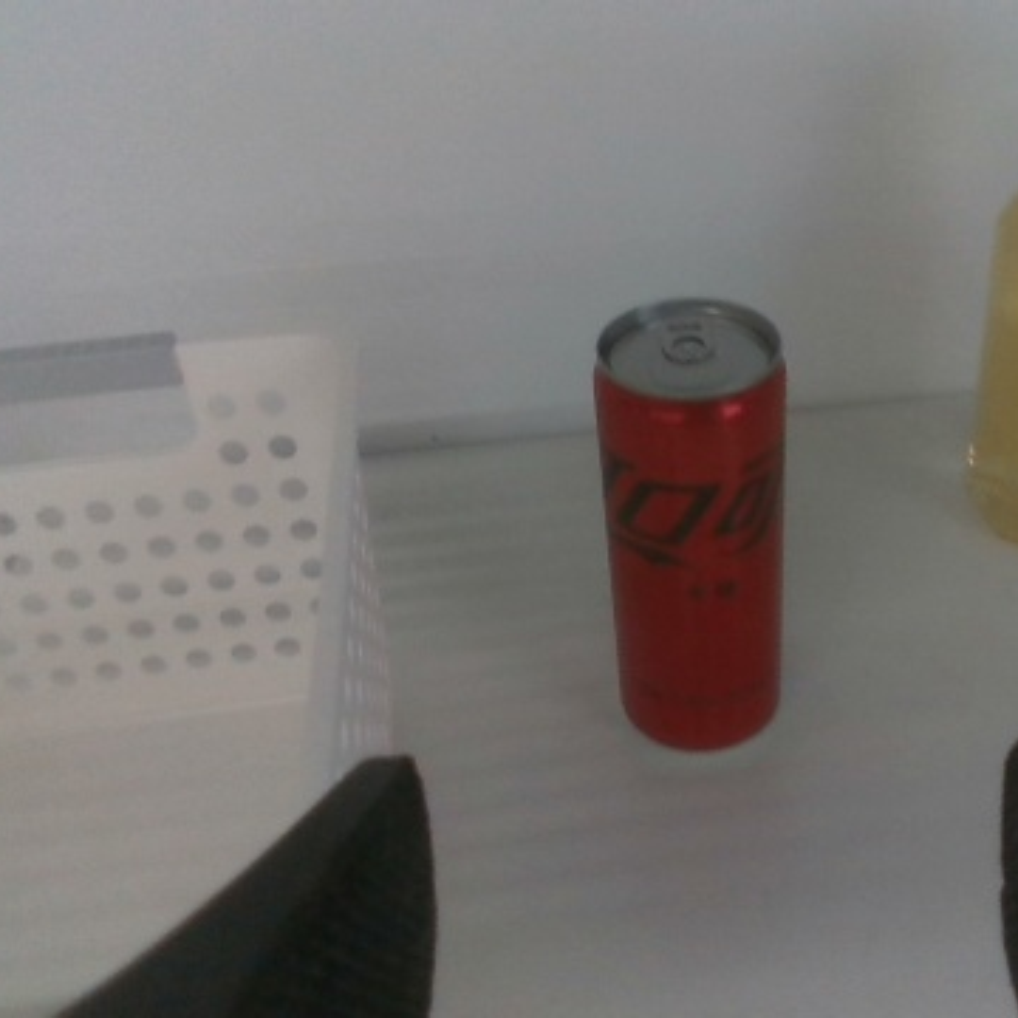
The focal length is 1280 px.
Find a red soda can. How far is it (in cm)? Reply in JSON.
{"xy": [691, 530], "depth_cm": 35.9}
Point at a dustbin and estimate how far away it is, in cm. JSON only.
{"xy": [117, 538], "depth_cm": 41.0}
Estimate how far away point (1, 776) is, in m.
0.429
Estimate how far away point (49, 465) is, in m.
0.393
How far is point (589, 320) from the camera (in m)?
0.561
